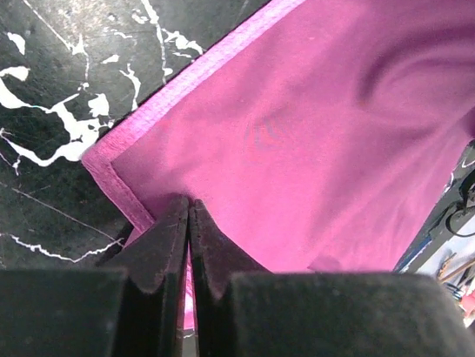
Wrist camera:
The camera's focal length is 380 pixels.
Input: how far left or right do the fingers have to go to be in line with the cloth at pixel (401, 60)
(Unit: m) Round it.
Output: right: 0.10
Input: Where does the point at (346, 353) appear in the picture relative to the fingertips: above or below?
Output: below
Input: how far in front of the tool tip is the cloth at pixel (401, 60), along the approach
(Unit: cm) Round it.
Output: 6
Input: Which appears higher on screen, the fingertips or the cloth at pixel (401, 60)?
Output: the cloth at pixel (401, 60)
